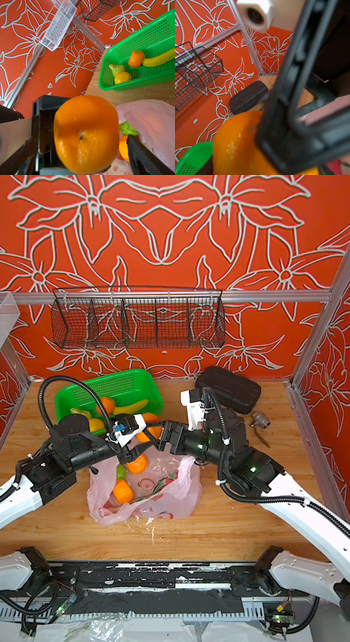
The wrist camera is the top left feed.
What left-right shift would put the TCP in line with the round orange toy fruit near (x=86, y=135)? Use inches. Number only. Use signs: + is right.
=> +0.2
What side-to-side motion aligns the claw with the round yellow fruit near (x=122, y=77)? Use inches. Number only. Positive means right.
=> +7.3
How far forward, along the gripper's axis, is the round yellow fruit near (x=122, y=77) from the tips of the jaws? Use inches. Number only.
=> 13.4
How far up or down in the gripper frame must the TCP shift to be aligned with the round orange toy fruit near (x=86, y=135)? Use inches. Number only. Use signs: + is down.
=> -0.4
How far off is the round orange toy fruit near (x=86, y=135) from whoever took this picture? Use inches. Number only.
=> 3.5
